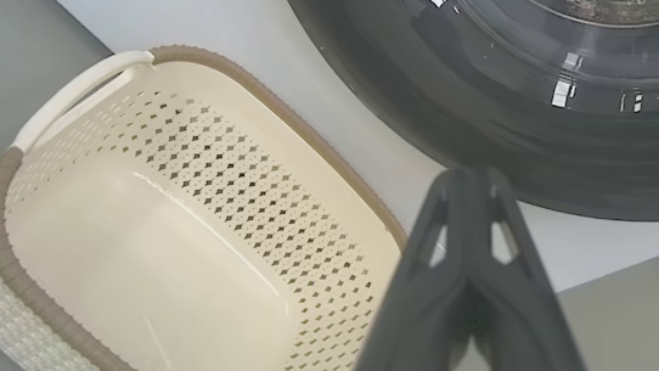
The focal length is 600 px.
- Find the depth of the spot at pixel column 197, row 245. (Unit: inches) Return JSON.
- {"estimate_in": 24}
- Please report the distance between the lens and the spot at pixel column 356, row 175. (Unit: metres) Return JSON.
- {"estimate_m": 0.56}
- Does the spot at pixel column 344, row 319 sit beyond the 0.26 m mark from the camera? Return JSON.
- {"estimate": true}
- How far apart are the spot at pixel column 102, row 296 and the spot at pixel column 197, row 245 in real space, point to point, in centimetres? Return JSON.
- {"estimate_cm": 9}
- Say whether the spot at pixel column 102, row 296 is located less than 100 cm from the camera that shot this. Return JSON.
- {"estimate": true}
